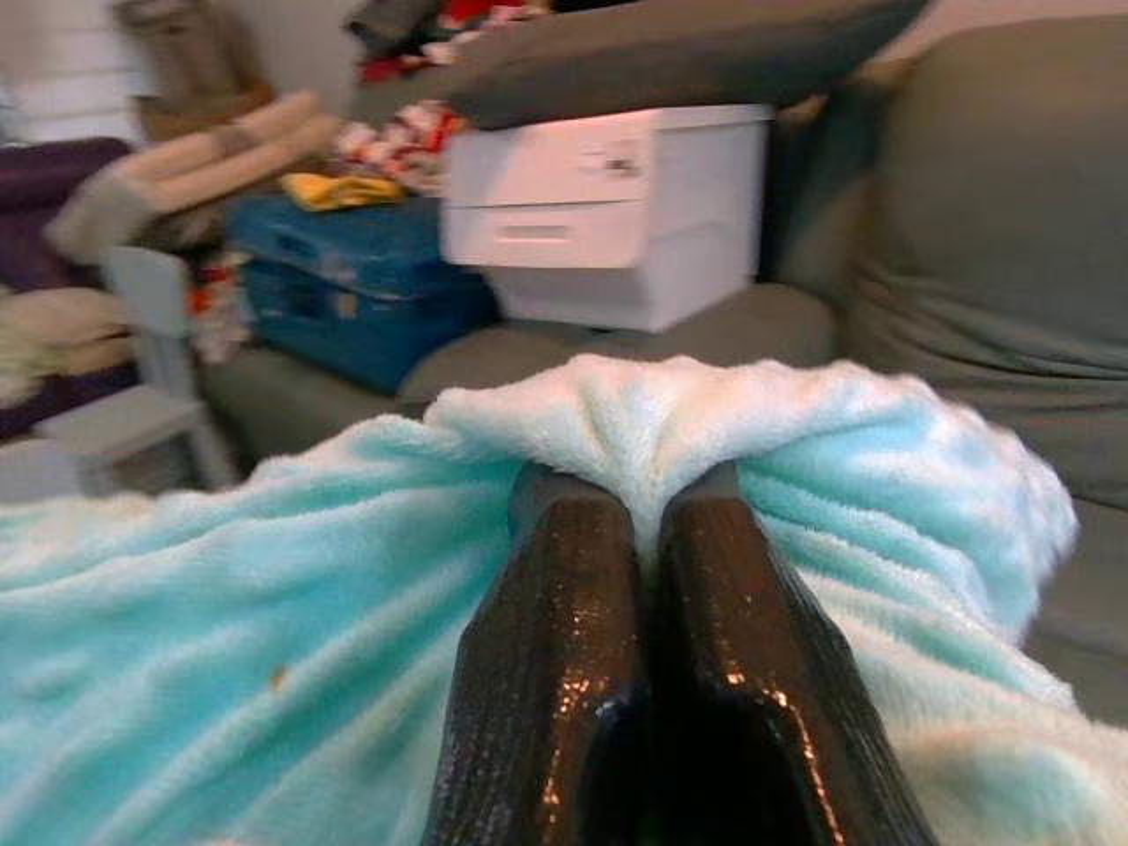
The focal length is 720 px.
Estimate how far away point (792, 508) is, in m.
0.110
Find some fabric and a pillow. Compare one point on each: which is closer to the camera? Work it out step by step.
Fabric: at (233, 670), depth ~ 10.2 cm
Pillow: at (656, 53), depth ~ 98.4 cm
Depths: 10.2 < 98.4
Closer to the camera: fabric
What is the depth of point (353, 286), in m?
1.141
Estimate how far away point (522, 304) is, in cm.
113.4
